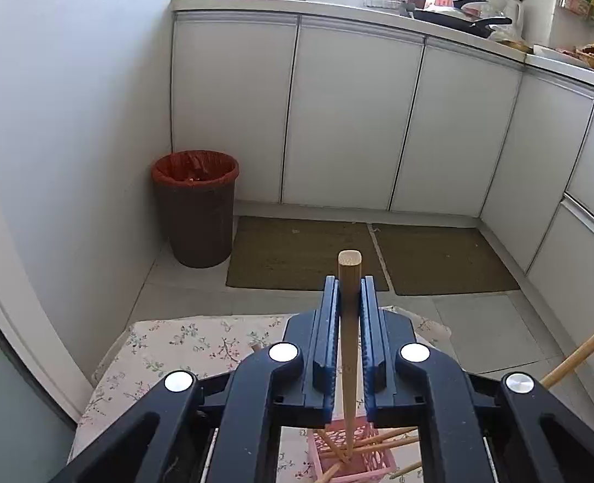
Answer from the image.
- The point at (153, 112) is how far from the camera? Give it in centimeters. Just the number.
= 87.9
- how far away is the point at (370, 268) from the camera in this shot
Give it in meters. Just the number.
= 1.085
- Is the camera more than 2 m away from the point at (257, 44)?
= no
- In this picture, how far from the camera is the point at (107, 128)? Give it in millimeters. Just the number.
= 644
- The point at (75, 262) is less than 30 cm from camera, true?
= no
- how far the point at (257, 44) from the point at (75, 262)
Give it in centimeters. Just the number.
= 77.2
